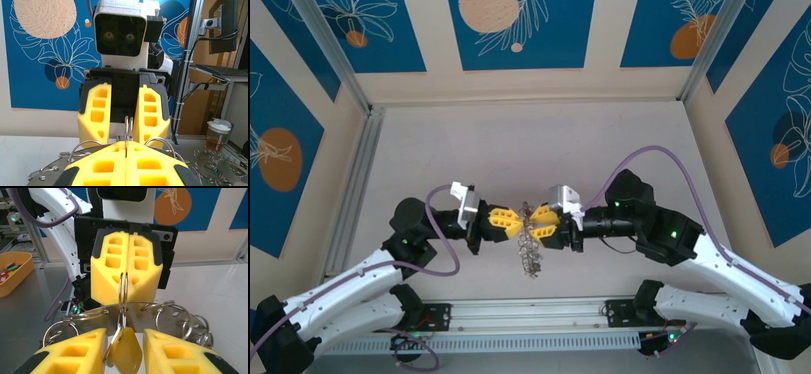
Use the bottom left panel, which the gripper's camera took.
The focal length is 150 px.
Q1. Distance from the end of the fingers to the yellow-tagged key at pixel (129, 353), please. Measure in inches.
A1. 0.5 in

